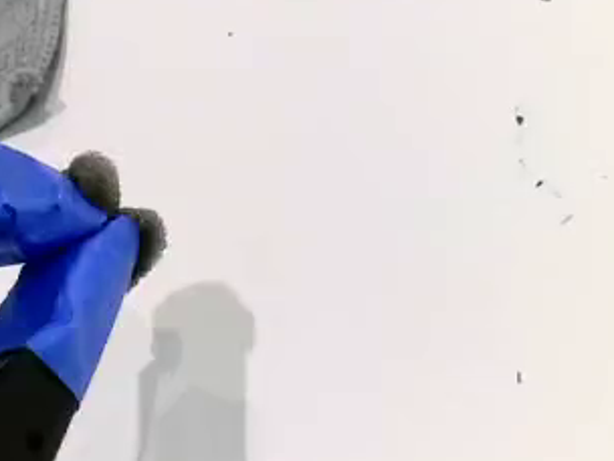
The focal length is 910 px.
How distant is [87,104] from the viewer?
17.9 centimetres

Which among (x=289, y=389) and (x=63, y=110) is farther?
(x=63, y=110)

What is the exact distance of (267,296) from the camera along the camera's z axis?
0.483 ft

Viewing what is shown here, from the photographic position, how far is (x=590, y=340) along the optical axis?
0.396ft

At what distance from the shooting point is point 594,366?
0.120 m

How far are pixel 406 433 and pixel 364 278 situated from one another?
22mm

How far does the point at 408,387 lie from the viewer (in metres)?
0.132

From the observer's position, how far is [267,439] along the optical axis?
142mm

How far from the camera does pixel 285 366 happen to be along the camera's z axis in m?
0.143

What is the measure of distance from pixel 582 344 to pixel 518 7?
0.156 ft

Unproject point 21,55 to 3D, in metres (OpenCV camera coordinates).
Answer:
(-0.063, -0.038, 0.193)

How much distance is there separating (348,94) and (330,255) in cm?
2.6

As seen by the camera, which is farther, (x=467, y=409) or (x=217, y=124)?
(x=217, y=124)

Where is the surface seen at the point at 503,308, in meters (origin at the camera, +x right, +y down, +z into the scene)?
(0.026, 0.010, 0.127)

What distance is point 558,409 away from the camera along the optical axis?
4.78 inches

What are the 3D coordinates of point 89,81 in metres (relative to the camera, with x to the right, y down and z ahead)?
(-0.044, -0.030, 0.180)

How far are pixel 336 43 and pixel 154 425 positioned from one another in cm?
7.0

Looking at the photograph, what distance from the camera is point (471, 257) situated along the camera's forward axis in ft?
0.429

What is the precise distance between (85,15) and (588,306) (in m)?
0.117

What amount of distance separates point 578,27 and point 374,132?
1.28 inches
